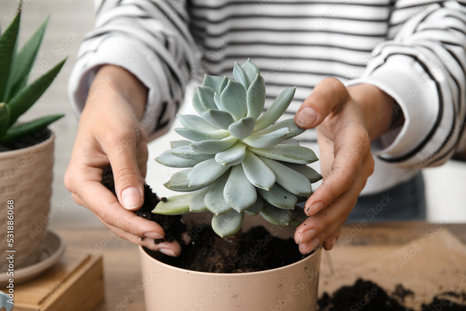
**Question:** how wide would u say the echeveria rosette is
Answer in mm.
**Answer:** 118 millimeters

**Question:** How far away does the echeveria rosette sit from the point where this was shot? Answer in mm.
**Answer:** 359 millimeters

